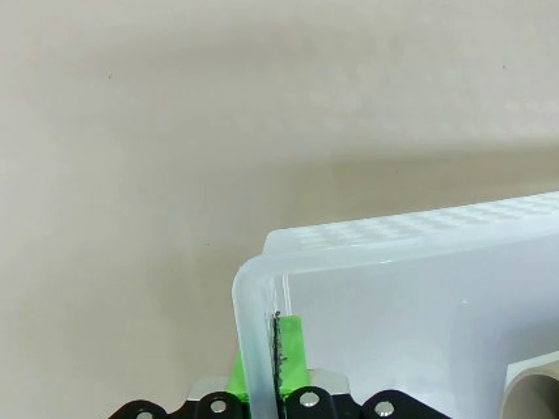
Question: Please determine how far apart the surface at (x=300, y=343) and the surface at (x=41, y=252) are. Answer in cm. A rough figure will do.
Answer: 16 cm.

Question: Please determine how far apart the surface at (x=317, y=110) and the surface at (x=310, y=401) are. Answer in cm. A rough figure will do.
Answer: 13 cm.

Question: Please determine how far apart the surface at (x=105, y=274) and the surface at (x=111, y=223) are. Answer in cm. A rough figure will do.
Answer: 3 cm.

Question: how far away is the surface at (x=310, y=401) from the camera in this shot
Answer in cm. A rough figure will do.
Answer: 10 cm.

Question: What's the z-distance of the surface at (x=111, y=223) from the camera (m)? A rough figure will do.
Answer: 0.21 m.

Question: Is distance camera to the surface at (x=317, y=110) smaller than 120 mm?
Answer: No.

